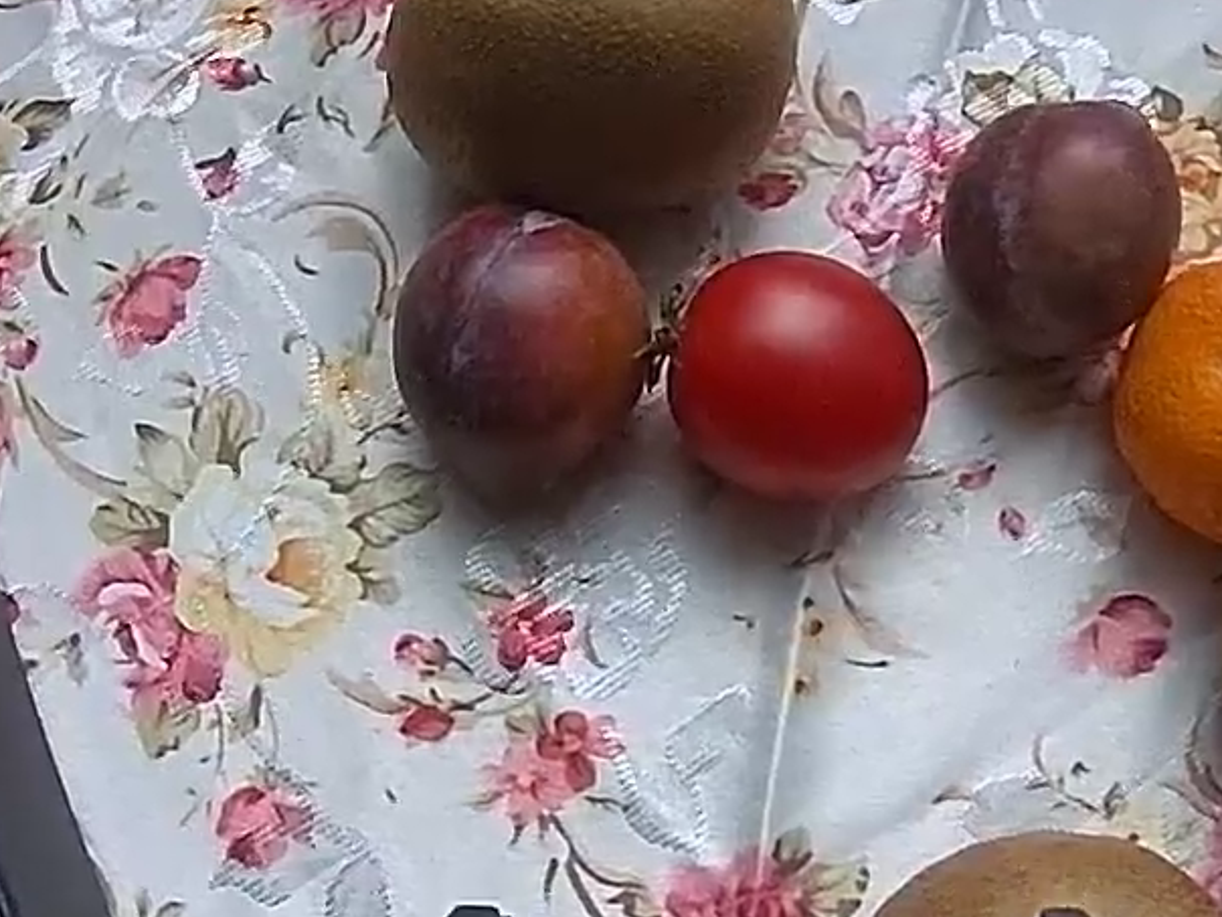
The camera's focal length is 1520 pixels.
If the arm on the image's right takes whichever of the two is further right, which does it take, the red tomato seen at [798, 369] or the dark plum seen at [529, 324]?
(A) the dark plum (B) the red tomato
(B)
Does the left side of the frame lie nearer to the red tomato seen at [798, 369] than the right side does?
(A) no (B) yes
(A)
